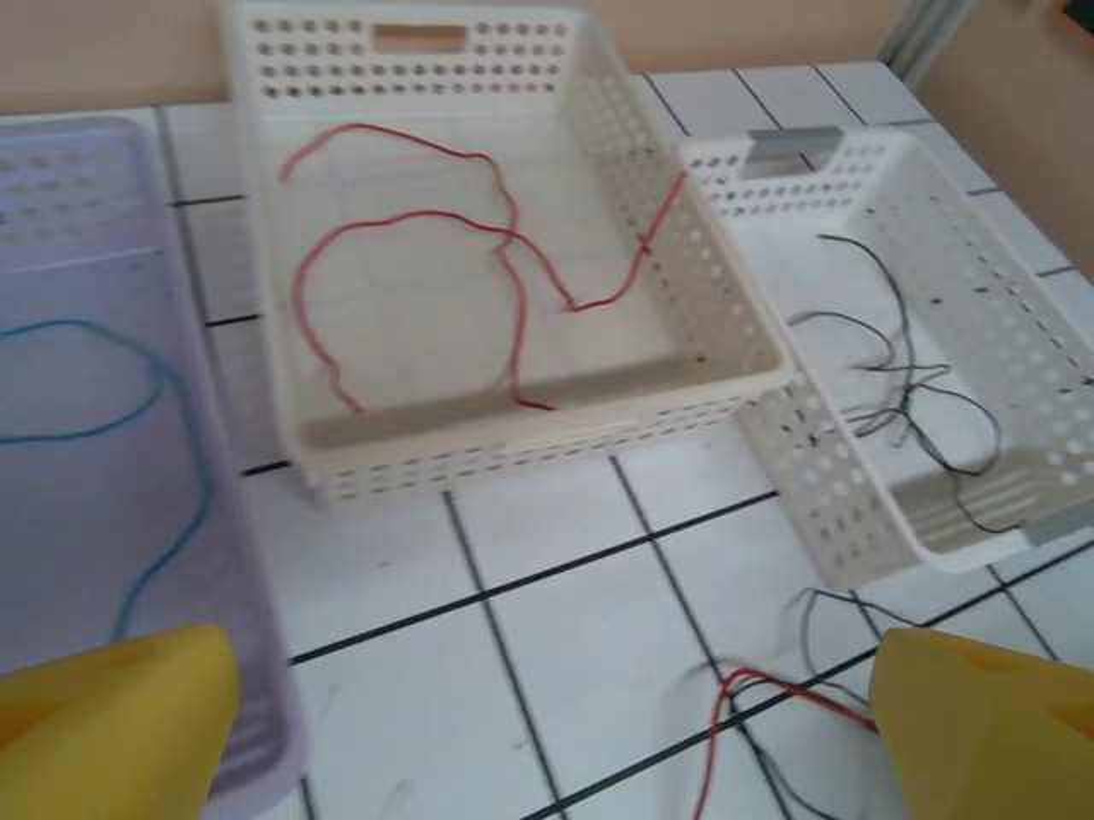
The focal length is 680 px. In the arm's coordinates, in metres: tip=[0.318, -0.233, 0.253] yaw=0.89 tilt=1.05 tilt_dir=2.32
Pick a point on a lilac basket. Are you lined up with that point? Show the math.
Lilac basket: pixel (96, 504)
Spot straight below the gripper: (419, 786)
Gap right in the image ~ -0.165 m
Gap up in the image ~ 0.116 m
Image right, in the arm's axes = (cos(yaw), sin(yaw)) = (cos(0.89), sin(0.89)) = (0.629, 0.777)
Image up, in the arm's axes = (-sin(yaw), cos(yaw)) = (-0.777, 0.629)
Move = gap right * image right + gap up * image up = -0.165 * (0.629, 0.777) + 0.116 * (-0.777, 0.629) = (-0.194, -0.055) m
Target = tip + move = (0.318, -0.233) + (-0.194, -0.055) = (0.124, -0.288) m
Distance to move = sqrt((-0.194)**2 + (-0.055)**2) = 0.202 m
Lined up (within 0.02 m)? 0.202 >= 0.02, so no
